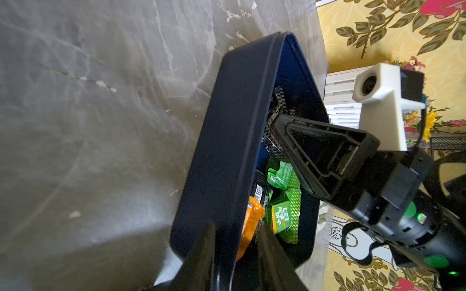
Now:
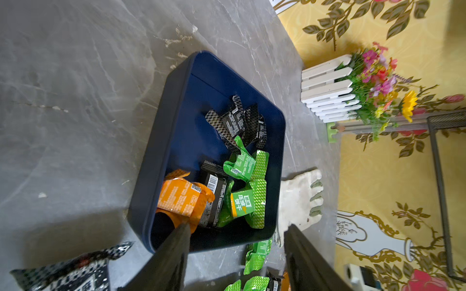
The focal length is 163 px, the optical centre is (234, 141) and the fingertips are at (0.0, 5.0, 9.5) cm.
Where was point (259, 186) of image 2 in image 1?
[293, 196]
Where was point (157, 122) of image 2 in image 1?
[212, 116]
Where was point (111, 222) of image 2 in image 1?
[155, 245]
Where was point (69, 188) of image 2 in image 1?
[110, 201]
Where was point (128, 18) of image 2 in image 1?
out of view
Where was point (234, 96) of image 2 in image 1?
[276, 87]
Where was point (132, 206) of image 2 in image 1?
[177, 224]
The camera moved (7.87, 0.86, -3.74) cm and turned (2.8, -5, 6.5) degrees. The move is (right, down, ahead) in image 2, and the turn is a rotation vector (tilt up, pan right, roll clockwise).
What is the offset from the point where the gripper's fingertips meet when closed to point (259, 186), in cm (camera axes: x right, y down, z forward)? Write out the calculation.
In image 1: (293, 196)
Lens distortion: small
With the camera's turn undone = (293, 196) rotated by (-2.8, 5, -6.5) degrees = (318, 199)
Shift in x = 318 - 259 = 59 px
Pixels from centre = 318 - 234 = 84 px
Depth = (focal length * move right - pixels from centre * move ahead) / shift = (163 * 7.87 - 84 * (-3.74)) / 59 = (1282.81 - (-314.16)) / 59 = 1596.97 / 59 = 27.1 cm
Right of the camera ~ 4.1 cm
Down from the camera ~ 7.1 cm
Offset = (right, down, depth) - fingertips = (4.1, 7.1, 27.1) - (0.0, 5.0, 9.5) = (4.1, 2.1, 17.6) cm
Between the fingers? no
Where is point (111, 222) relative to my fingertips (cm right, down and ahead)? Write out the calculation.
In image 1: (155, 245)
Lens distortion: small
With the camera's turn undone = (155, 245) rotated by (-2.8, 5, -6.5) degrees = (182, 260)
Shift in x = 182 - 111 = 71 px
Pixels from centre = 182 - 234 = -52 px
Depth = (focal length * move right - pixels from centre * move ahead) / shift = (163 * 7.87 - (-52) * (-3.74)) / 71 = (1282.81 - 194.48) / 71 = 1088.33 / 71 = 15.3 cm
Right of the camera ~ -11.5 cm
Down from the camera ~ 7.2 cm
Offset = (right, down, depth) - fingertips = (-11.5, 7.2, 15.3) - (0.0, 5.0, 9.5) = (-11.5, 2.2, 5.8) cm
Between the fingers? no
